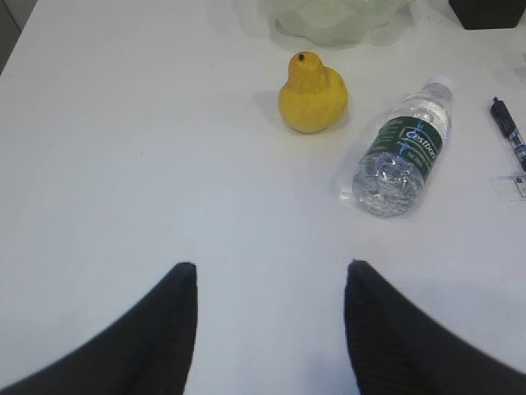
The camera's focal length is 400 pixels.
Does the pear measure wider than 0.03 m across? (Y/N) Y.
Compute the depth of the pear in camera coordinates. 0.408 m.
